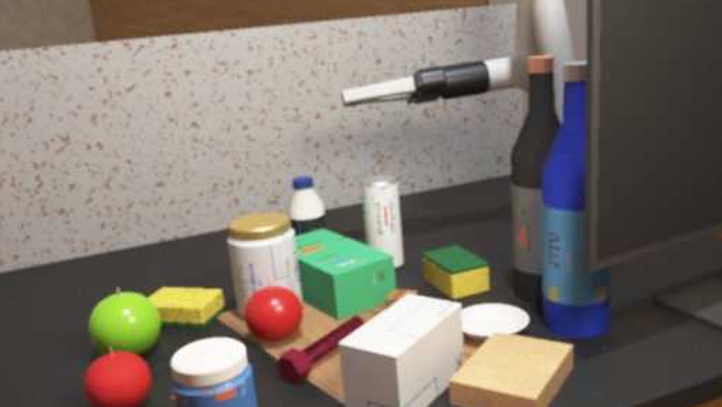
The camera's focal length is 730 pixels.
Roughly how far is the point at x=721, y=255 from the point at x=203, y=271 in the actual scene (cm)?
76.3 cm
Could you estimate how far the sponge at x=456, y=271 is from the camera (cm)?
Depth: 93.1 cm.
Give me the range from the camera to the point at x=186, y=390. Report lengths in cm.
Approximately 57.3 cm.
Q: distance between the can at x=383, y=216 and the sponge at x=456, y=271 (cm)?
roughly 15.5 cm
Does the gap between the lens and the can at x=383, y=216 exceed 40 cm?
Yes
